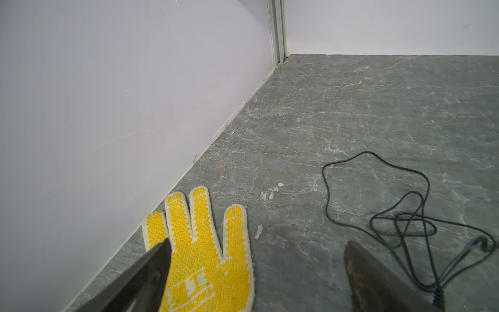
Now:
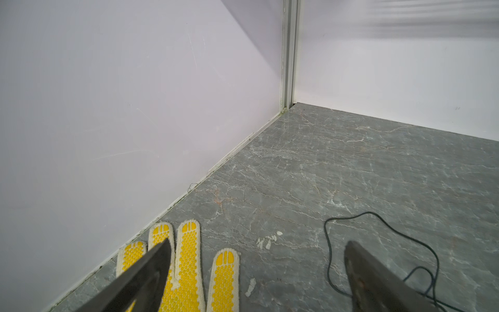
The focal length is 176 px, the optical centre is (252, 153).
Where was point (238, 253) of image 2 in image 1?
[245, 207]
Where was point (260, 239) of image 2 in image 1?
[263, 192]
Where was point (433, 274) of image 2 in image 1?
[424, 196]
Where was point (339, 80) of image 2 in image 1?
[333, 20]
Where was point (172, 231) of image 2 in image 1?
[184, 197]
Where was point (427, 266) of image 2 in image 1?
[419, 190]
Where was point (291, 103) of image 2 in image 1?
[285, 56]
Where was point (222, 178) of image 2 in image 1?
[223, 145]
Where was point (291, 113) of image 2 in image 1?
[286, 67]
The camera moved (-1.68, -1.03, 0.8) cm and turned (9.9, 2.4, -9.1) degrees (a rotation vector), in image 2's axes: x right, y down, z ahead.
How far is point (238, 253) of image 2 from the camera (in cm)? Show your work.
Same point in image 1: (245, 207)
Lens distortion: small, but non-square pixels can throw off triangulation
Estimated depth ≈ 22.0 cm
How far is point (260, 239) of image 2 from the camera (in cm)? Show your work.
Same point in image 1: (263, 192)
Lens distortion: small, but non-square pixels can throw off triangulation
Estimated depth ≈ 23.4 cm
